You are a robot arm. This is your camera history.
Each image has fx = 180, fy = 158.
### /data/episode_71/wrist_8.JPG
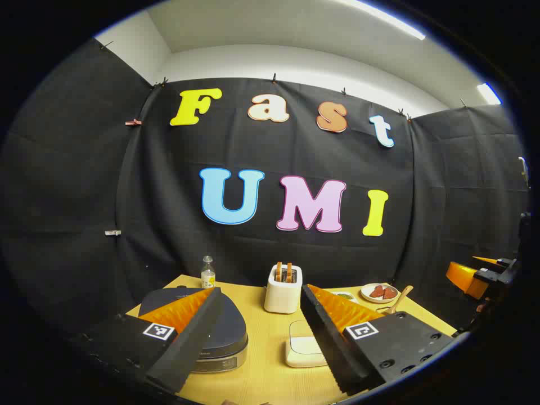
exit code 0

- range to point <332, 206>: 88.7 cm
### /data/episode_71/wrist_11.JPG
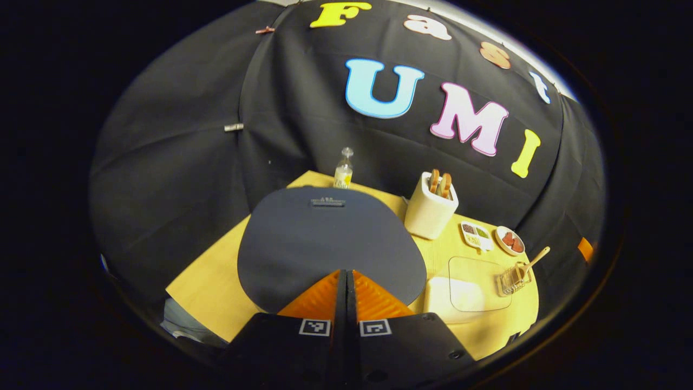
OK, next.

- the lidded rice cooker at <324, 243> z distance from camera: 18.4 cm
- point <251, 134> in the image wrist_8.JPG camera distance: 90.4 cm
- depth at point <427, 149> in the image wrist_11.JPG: 65.3 cm
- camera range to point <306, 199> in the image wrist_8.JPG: 89.2 cm
